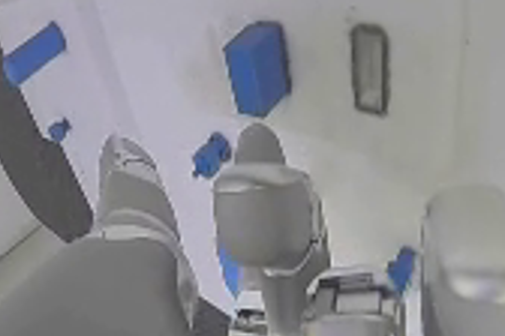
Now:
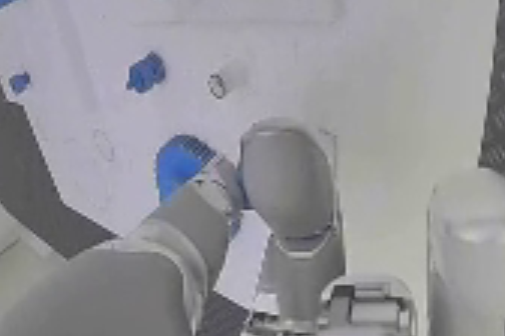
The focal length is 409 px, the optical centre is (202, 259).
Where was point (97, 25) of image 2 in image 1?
[154, 95]
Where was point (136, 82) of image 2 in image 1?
[203, 168]
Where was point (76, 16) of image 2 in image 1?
[127, 80]
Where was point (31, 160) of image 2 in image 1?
[68, 187]
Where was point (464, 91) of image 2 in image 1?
out of view
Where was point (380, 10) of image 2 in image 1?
[494, 168]
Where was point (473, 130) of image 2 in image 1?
out of view
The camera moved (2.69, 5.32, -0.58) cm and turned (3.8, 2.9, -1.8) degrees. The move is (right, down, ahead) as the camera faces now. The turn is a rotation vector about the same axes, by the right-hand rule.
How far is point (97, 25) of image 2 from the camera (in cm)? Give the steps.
Same point in image 1: (154, 95)
Lens distortion: too large to triangulate
Estimated depth ~ 22.2 cm
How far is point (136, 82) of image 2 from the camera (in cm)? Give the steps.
Same point in image 1: (203, 168)
Lens distortion: too large to triangulate
Estimated depth ~ 20.4 cm
